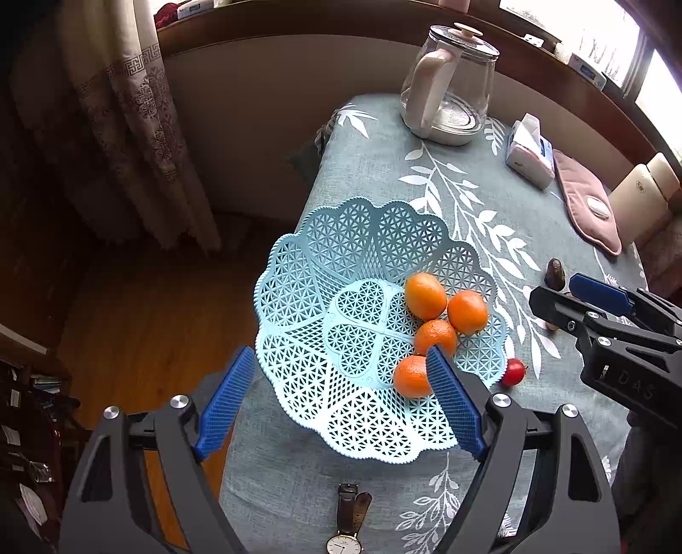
farther from camera (the spot at (x=228, y=276) vs the spot at (x=480, y=151)): the spot at (x=228, y=276)
distance camera to the spot at (x=432, y=493): 17.4 cm
the spot at (x=211, y=382) camera depth: 8.5 cm
sensor-to-spot at (x=301, y=467) distance: 18.5 cm
